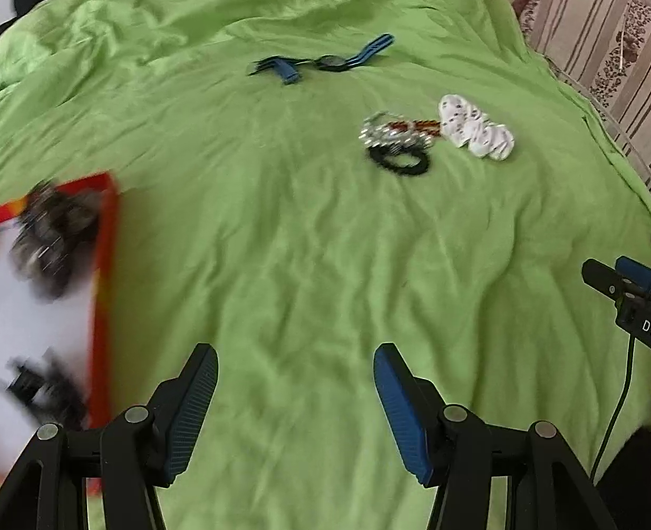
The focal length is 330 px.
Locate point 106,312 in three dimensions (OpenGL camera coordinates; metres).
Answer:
(-0.157, -0.035, -0.194)

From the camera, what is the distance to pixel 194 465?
155 mm

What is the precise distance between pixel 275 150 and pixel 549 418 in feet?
1.081

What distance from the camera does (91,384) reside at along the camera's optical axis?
0.481 ft

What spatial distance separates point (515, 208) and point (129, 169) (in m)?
0.387

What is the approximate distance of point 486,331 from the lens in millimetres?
213

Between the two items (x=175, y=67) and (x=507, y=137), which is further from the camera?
(x=175, y=67)

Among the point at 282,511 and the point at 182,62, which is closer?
the point at 282,511

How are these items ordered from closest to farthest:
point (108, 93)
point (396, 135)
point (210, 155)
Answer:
point (210, 155), point (396, 135), point (108, 93)

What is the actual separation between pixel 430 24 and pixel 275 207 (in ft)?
1.374

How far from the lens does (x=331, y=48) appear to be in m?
0.418

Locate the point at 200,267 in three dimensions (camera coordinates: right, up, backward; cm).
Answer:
(-9.2, -0.2, -22.7)

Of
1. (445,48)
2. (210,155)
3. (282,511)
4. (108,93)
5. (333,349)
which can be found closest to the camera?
(282,511)

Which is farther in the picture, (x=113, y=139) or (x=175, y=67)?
(x=175, y=67)

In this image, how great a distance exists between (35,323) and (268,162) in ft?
0.825

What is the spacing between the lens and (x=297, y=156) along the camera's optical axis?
11.59 inches

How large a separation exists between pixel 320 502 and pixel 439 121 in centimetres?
39.1

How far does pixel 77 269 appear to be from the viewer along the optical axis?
0.208 m

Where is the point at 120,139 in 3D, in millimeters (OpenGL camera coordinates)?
(-232, 146, -298)

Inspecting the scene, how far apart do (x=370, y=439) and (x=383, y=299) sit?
0.097m

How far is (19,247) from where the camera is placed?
0.179 metres

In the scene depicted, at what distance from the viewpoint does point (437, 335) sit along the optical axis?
212 millimetres

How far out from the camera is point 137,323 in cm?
19.9
